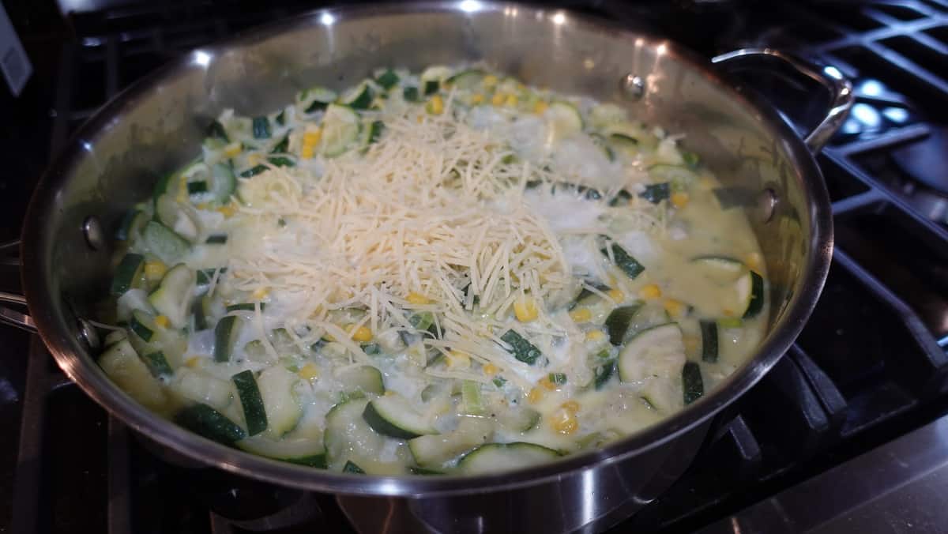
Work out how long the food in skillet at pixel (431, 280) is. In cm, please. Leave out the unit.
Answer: 29.1
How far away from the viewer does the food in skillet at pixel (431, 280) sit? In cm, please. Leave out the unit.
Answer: 42.0
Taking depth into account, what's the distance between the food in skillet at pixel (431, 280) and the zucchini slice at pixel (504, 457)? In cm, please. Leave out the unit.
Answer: 9.1
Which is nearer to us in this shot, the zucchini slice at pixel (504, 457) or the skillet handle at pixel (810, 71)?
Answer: zucchini slice
